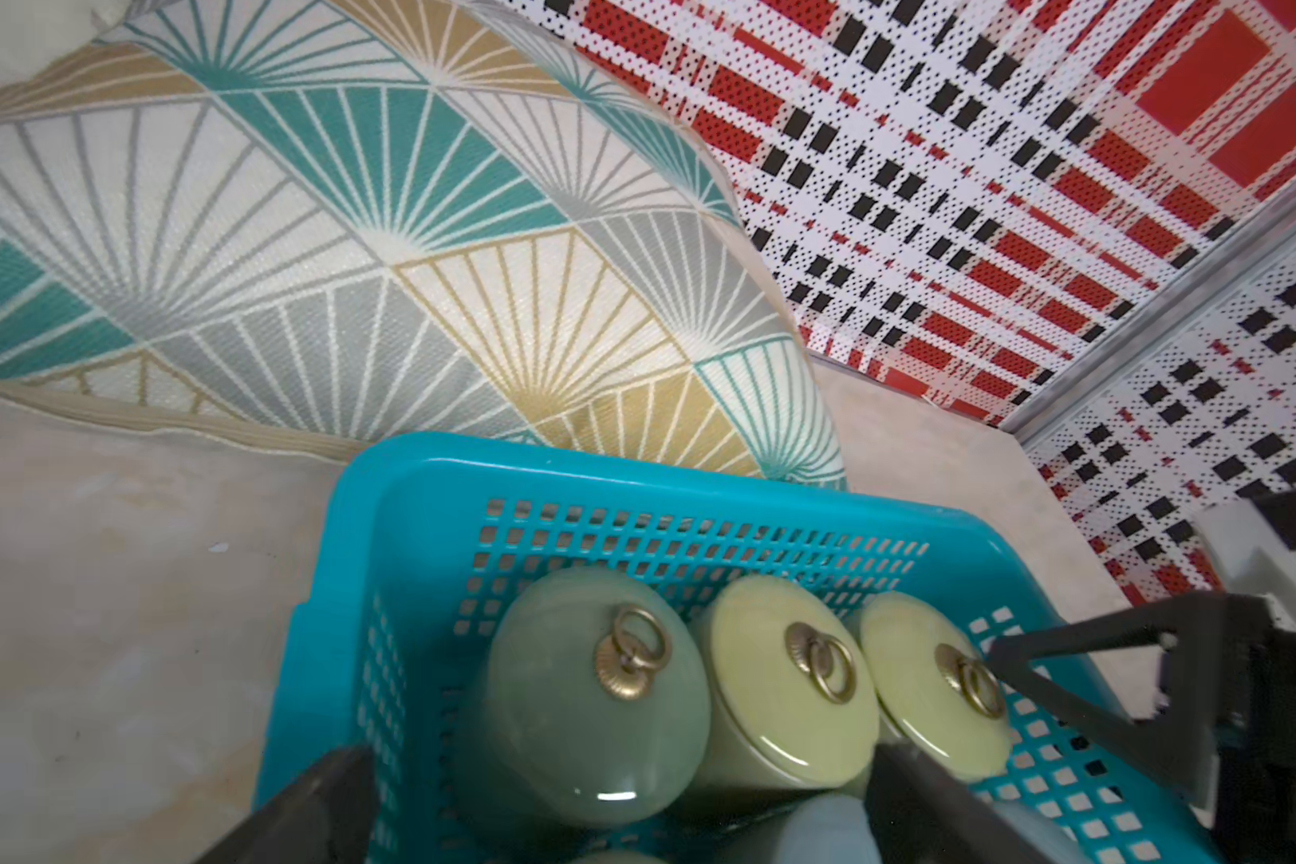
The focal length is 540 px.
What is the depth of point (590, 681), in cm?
17.1
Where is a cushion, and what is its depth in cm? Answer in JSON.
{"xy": [336, 221], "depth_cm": 18.0}
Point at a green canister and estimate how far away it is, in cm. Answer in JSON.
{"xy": [587, 712], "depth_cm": 16.5}
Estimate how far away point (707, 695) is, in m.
0.20
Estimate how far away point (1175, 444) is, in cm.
61.2
